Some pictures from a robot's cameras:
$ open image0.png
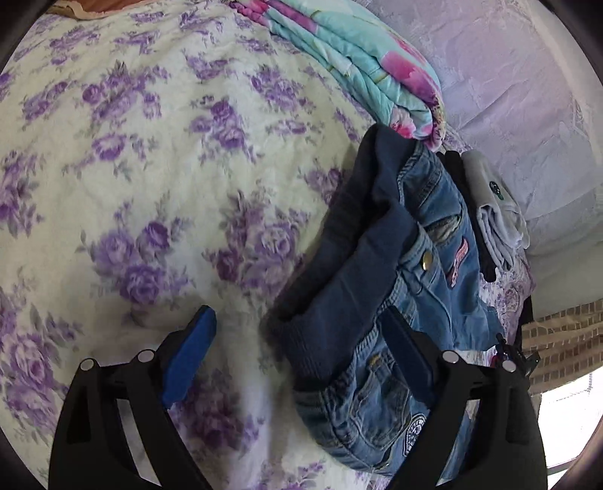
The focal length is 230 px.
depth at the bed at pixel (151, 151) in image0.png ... 106 millimeters
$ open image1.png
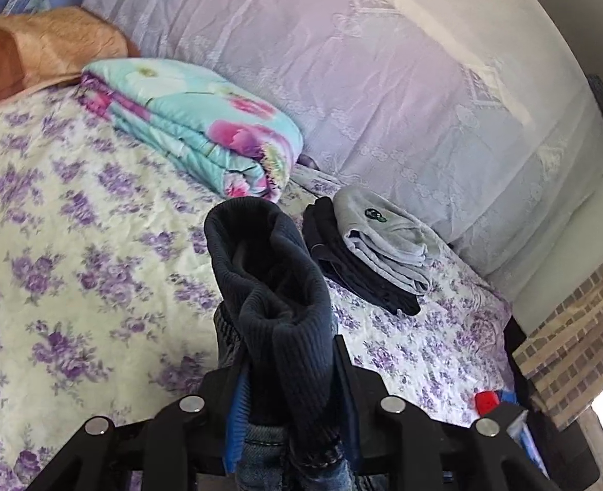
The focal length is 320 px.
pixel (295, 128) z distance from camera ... 818 millimeters
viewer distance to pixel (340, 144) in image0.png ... 212 millimeters
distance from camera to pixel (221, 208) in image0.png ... 126 millimeters
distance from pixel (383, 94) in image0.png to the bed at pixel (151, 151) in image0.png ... 320 millimeters
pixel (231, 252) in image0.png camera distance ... 122 millimeters
